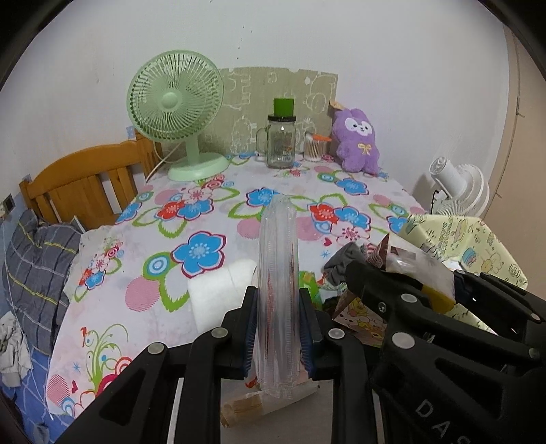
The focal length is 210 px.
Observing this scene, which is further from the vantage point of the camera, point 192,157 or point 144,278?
point 192,157

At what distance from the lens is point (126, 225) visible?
1.116ft

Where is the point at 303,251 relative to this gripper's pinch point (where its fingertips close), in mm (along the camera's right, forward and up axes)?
(41, 172, 16)

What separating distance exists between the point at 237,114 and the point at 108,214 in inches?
25.58

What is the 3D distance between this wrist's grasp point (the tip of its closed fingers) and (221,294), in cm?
11.1

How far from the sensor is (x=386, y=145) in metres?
0.64

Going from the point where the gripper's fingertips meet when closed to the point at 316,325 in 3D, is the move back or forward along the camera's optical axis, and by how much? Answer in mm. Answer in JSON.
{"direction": "back", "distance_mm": 49}

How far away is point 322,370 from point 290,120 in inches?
20.31

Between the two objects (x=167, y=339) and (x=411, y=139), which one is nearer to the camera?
(x=167, y=339)

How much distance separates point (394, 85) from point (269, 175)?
1.838ft

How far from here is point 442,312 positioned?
0.07 m

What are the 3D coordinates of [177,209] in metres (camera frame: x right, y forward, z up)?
(-0.193, 0.382, 0.058)

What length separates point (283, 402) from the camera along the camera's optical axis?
0.14 meters

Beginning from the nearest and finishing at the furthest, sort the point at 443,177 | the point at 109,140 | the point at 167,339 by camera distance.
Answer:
1. the point at 167,339
2. the point at 109,140
3. the point at 443,177

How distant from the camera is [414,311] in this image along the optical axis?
0.192 feet

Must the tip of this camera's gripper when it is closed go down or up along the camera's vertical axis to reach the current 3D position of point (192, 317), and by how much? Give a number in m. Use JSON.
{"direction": "down", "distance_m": 0.056}

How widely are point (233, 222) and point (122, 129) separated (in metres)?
0.57

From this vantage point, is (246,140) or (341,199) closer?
(341,199)

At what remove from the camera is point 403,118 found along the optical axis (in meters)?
0.57

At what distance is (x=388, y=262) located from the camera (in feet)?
0.29

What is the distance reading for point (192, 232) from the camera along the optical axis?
0.33 metres

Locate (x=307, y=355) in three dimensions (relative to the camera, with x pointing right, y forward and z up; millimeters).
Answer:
(13, 75, -47)

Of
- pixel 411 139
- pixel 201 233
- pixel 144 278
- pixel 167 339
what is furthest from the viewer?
pixel 411 139

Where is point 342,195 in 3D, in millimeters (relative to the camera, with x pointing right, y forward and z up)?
(146, 436, 94)

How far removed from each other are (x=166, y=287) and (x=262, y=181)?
321 millimetres

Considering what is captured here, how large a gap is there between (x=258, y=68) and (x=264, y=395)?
27.43 inches

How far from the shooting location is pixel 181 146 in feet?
1.91
